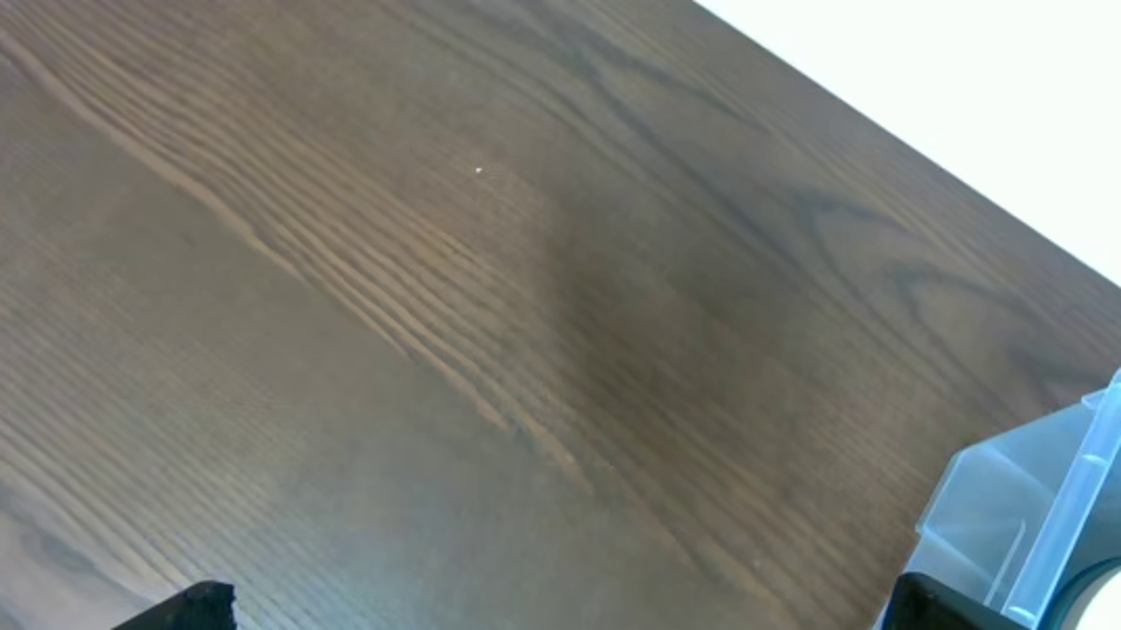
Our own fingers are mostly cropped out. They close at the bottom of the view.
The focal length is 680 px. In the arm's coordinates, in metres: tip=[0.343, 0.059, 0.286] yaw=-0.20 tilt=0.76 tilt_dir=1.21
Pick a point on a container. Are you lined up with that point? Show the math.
Container: pixel (1076, 491)
Spot straight below the gripper: (464, 587)
Offset right in the picture ≈ 0.256 m
Offset up in the picture ≈ 0.043 m
Picture right, in the arm's axes = (cos(yaw), sin(yaw)) = (cos(-0.20), sin(-0.20)) = (0.980, -0.199)
Picture up, in the arm's axes = (-sin(yaw), cos(yaw)) = (0.199, 0.980)
Move = offset right × picture right + offset up × picture up = 0.256 × (0.980, -0.199) + 0.043 × (0.199, 0.980) = (0.259, -0.009) m
Goal = tip + move = (0.343, 0.059) + (0.259, -0.009) = (0.602, 0.050) m
Length of the move = √(0.259² + (-0.009)²) = 0.259 m
Lined up (within 0.02 m)? 0.259 ≥ 0.02, so no
